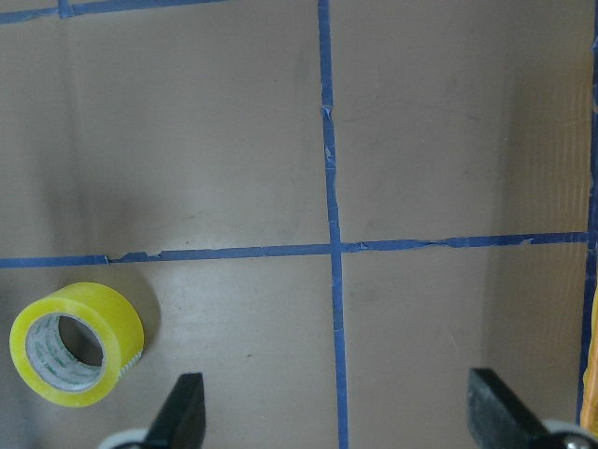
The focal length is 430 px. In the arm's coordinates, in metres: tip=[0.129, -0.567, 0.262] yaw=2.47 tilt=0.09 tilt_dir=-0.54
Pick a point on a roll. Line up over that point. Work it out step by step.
Roll: at (116, 322)
Where the gripper would land: (338, 256)
Offset right in the image ≈ -0.209 m
Offset up in the image ≈ -0.058 m
Image right, in the arm's axes = (cos(yaw), sin(yaw)) = (cos(2.47), sin(2.47)) = (-0.783, 0.622)
Image up, in the arm's axes = (-sin(yaw), cos(yaw)) = (-0.622, -0.783)
Move = offset right · image right + offset up · image up = -0.209 · (-0.783, 0.622) + (-0.058) · (-0.622, -0.783) = (0.200, -0.085) m
Goal = tip + move = (0.129, -0.567) + (0.200, -0.085) = (0.329, -0.652) m
Length of the move = √(0.200² + (-0.085)²) = 0.217 m
Lined up before the move (within 0.02 m)? 0.217 ≥ 0.02, so no
